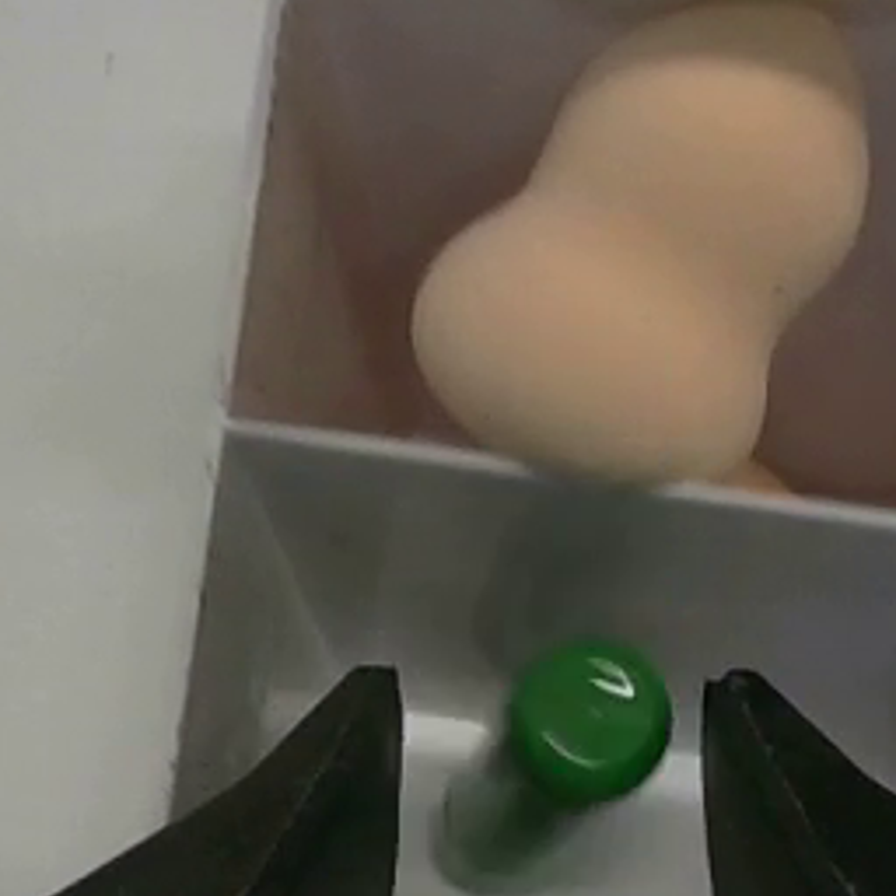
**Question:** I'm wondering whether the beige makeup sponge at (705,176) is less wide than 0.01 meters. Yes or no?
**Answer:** No

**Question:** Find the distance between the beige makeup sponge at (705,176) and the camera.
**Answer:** 0.136 meters

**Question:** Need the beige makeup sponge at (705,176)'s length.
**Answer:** 0.052 meters

